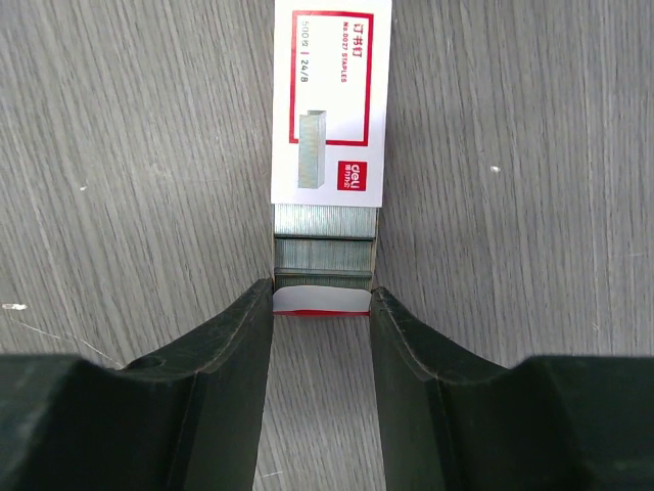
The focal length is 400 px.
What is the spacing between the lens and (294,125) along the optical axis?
134mm

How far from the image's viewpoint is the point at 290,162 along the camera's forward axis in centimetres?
13.6

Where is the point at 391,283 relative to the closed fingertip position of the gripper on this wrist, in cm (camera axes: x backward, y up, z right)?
(-1.4, 0.2, 2.9)

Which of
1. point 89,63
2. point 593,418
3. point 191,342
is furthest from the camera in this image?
point 89,63

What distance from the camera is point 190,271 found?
0.510 ft

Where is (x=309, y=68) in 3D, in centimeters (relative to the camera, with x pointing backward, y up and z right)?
(-13.1, 5.8, -0.6)

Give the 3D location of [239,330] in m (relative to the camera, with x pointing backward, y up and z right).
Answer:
(-0.096, -0.021, -0.021)

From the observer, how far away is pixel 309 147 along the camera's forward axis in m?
0.14

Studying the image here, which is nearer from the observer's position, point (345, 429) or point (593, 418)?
point (593, 418)

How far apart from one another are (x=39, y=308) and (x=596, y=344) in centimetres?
23.4

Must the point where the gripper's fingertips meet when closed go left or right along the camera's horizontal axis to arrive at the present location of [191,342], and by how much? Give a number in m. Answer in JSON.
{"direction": "left", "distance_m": 0.028}

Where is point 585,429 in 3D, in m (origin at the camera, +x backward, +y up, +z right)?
(-0.030, -0.014, 0.020)

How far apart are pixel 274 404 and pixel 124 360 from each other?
0.06m

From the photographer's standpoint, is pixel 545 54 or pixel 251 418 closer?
pixel 251 418

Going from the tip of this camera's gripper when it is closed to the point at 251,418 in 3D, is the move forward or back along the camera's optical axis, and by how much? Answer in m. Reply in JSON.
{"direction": "back", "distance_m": 0.049}

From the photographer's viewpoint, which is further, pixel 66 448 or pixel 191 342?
pixel 191 342

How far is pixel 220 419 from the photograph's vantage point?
0.07m

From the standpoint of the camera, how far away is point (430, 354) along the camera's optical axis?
0.268 ft

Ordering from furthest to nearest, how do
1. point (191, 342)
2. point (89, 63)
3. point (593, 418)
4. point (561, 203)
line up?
point (561, 203) → point (89, 63) → point (191, 342) → point (593, 418)

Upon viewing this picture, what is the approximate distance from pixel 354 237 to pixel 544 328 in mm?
99

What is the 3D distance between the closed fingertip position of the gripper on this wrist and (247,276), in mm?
31

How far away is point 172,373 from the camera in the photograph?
0.07 metres

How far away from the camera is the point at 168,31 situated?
13.8 cm

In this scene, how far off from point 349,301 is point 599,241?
0.369 feet

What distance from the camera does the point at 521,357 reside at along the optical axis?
176 mm

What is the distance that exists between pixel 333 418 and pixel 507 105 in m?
0.15

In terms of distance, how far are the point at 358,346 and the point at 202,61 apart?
12.4cm
